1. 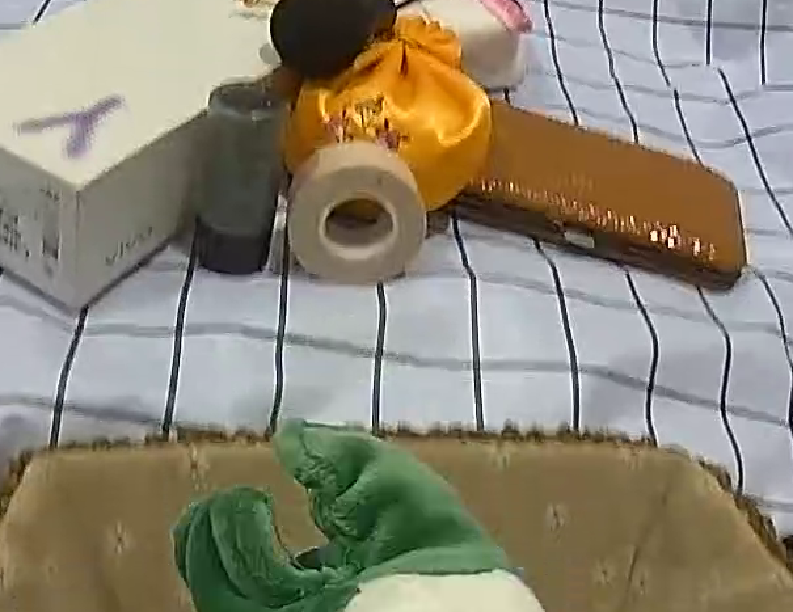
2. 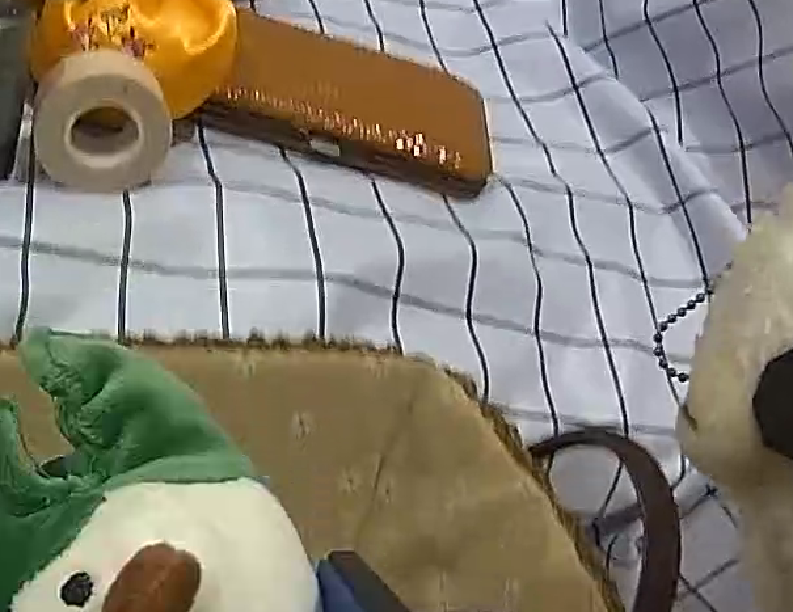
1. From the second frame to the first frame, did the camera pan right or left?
Left
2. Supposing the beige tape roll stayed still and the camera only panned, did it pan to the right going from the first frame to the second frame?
Yes
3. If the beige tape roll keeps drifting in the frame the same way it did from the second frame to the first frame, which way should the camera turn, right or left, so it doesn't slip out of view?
Right
